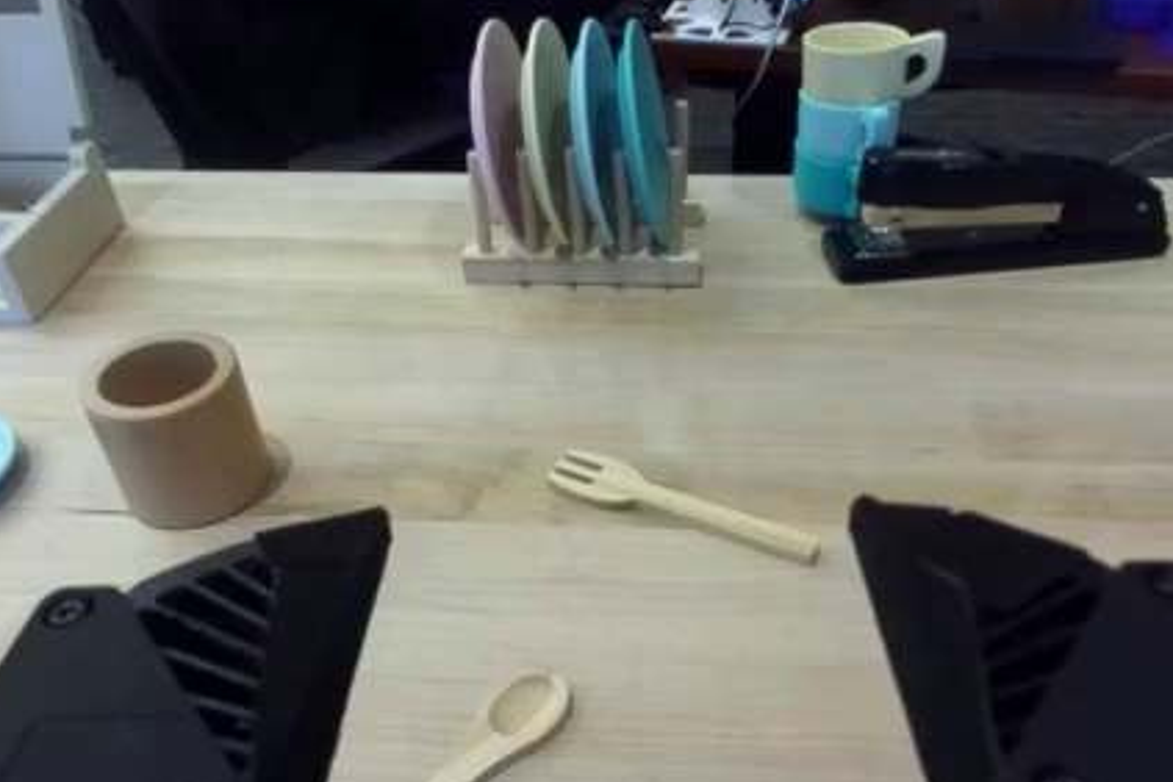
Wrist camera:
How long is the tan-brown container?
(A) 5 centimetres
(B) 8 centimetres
B
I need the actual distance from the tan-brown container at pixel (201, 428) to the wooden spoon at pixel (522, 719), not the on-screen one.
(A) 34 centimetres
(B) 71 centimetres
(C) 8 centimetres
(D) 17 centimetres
D
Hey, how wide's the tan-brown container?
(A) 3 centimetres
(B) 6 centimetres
B
